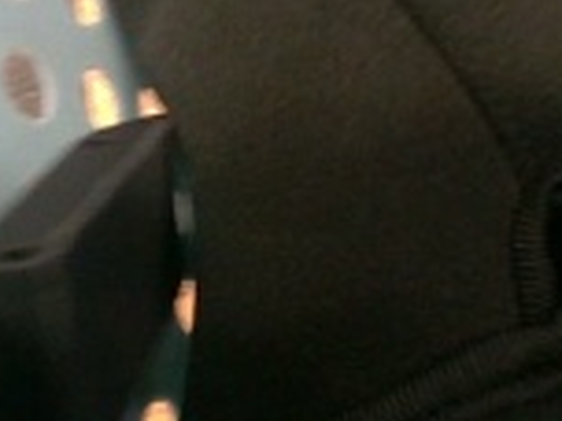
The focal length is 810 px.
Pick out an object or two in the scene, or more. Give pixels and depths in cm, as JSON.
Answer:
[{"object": "black glove", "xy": [445, 175], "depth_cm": 8.6}]

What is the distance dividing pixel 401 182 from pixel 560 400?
0.03 meters

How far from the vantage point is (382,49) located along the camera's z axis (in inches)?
3.46

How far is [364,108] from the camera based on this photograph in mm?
88

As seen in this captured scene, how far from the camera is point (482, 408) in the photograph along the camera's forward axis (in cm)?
8.2

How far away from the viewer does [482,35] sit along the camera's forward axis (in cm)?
8.5

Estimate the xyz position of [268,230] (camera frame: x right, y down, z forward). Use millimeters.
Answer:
(-1, 2, 92)

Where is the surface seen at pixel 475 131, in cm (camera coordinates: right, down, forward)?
(2.1, -0.9, 8.6)

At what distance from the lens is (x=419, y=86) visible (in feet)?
0.28

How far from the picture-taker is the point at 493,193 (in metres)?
0.09

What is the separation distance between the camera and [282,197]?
92mm

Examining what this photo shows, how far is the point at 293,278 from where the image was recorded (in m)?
0.09
